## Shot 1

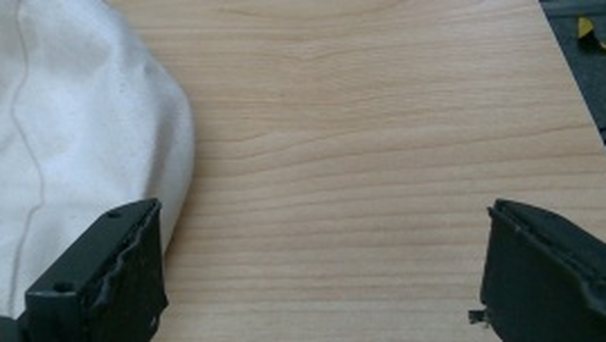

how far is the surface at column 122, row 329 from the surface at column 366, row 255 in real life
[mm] Approx. 107 millimetres
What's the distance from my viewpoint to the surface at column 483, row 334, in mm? Approx. 148 millimetres
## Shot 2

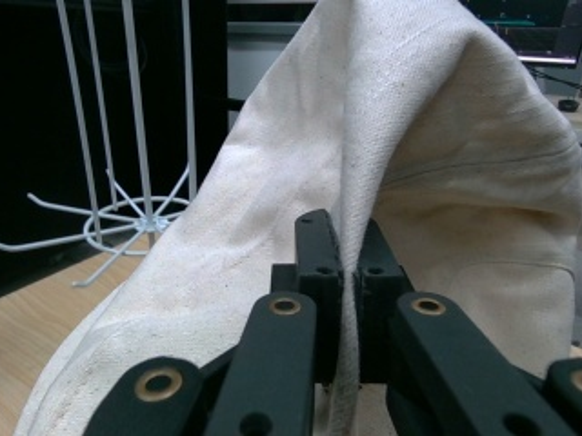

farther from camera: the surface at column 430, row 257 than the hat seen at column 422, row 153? Yes
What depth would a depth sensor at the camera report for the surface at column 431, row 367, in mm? Approx. 57 millimetres
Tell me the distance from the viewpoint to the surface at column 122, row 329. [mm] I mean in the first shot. Approx. 73 millimetres
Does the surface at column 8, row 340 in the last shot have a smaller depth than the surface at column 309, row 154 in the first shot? No
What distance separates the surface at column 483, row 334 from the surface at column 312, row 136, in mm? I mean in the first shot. Approx. 100 millimetres
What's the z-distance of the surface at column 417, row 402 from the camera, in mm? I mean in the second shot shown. Approx. 67 millimetres
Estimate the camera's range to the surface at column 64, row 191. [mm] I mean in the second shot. Approx. 1420 millimetres
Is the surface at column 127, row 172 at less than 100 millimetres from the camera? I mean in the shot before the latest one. No
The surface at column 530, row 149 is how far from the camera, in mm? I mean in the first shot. Approx. 191 millimetres
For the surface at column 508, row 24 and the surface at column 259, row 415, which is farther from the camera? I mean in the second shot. The surface at column 508, row 24
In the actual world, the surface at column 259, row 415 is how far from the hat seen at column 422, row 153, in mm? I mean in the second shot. Approx. 118 millimetres
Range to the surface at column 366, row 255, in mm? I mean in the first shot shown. Approx. 168 millimetres
